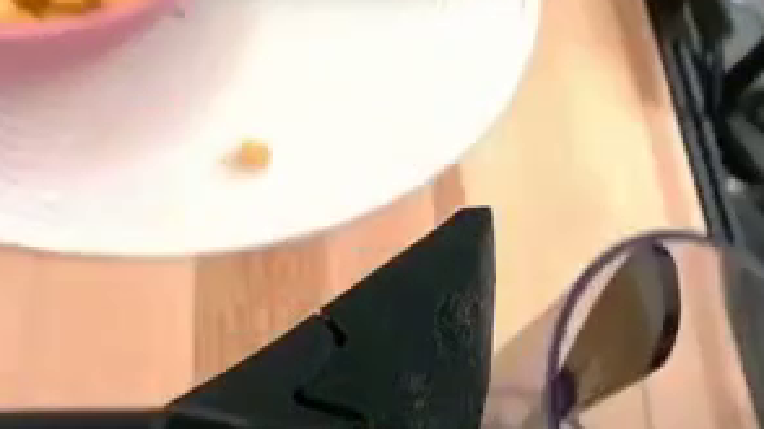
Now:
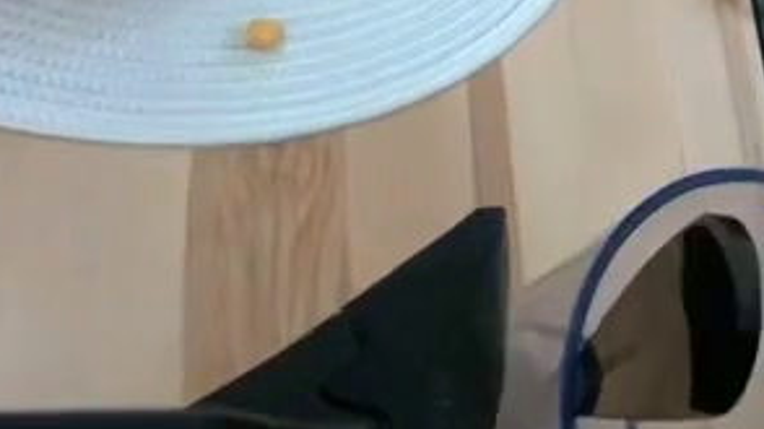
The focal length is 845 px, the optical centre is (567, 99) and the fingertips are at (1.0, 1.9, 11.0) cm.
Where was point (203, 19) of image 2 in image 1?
[200, 144]
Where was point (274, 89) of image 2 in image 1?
[263, 201]
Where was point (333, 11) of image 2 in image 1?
[311, 131]
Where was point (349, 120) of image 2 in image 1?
[330, 225]
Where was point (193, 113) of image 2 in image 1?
[194, 226]
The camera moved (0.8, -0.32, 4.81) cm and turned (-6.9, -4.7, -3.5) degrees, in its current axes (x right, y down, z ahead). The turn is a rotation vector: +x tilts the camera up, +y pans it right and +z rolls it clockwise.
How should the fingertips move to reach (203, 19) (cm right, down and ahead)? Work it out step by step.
Same point in image 1: (200, 144)
Lens distortion: small
Without the rotation = (200, 144) rotated by (6.9, 4.7, 3.5) degrees = (280, 23)
Disparity in x = 280 - 203 = 77 px
Pixels from centre = 280 - 567 = -287 px
Depth = (focal length * move right - pixels from centre * move ahead) / disparity = (845 * 0.8 - (-287) * 4.81) / 77 = (676 - (-1380.47)) / 77 = 2056.47 / 77 = 26.7 cm
Right of the camera = (x - centre x) * depth / focal length = (203 - 567) * 26.7 / 845 = -11.5 cm
Down from the camera = (y - centre y) * depth / focal length = (19 - 99) * 26.7 / 845 = -2.5 cm
From the fingertips = (right, down, depth) - fingertips = (-11.5, -2.5, 26.7) - (1.0, 1.9, 11.0) = (-12.5, -4.4, 15.7) cm
Between the fingers? no
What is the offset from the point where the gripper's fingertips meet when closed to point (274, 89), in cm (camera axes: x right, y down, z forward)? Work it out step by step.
Same point in image 1: (263, 201)
Lens distortion: small
Without the rotation = (263, 201) rotated by (6.9, 4.7, 3.5) degrees = (338, 81)
Disparity in x = 338 - 274 = 64 px
Pixels from centre = 338 - 567 = -229 px
Depth = (focal length * move right - pixels from centre * move ahead) / disparity = (845 * 0.8 - (-229) * 4.81) / 64 = (676 - (-1101.49)) / 64 = 1777.49 / 64 = 27.8 cm
Right of the camera = (x - centre x) * depth / focal length = (274 - 567) * 27.8 / 845 = -9.6 cm
Down from the camera = (y - centre y) * depth / focal length = (89 - 99) * 27.8 / 845 = -0.3 cm
From the fingertips = (right, down, depth) - fingertips = (-9.6, -0.3, 27.8) - (1.0, 1.9, 11.0) = (-10.6, -2.2, 16.8) cm
Between the fingers? no
